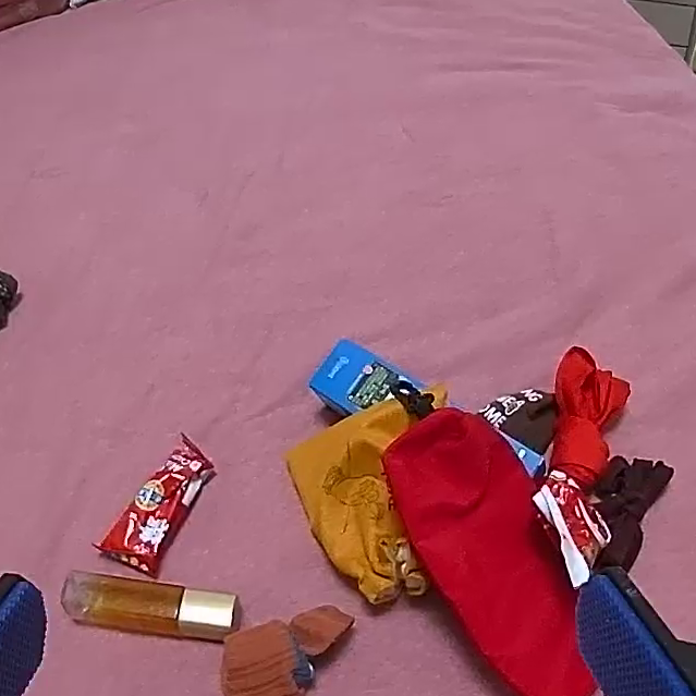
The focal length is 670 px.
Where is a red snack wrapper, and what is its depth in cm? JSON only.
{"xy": [157, 505], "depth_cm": 44.3}
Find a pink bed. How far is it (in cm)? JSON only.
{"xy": [260, 149], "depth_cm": 71.0}
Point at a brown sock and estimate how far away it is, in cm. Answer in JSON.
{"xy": [282, 663], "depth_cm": 35.3}
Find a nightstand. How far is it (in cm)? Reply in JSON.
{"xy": [662, 5], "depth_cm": 131.5}
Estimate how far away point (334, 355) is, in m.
0.47
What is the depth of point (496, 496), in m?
0.38
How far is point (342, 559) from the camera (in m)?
0.40
